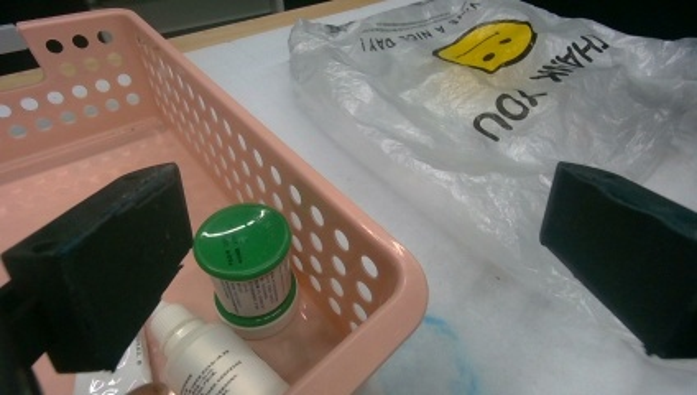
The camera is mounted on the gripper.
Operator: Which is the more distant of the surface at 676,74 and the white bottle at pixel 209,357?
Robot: the surface at 676,74
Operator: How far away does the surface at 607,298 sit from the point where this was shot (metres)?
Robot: 0.07 metres.
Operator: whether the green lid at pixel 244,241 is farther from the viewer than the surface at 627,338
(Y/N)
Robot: N
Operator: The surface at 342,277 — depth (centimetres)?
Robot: Looks like 15 centimetres.
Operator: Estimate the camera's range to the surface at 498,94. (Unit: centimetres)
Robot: About 31 centimetres from the camera.
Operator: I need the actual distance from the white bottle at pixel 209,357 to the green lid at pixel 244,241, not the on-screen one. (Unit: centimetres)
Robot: It's about 5 centimetres.
